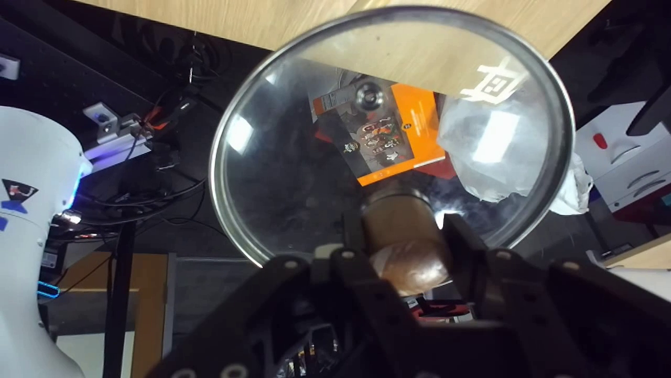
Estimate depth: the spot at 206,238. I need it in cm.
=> 241.6
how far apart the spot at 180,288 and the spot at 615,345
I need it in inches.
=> 108.1
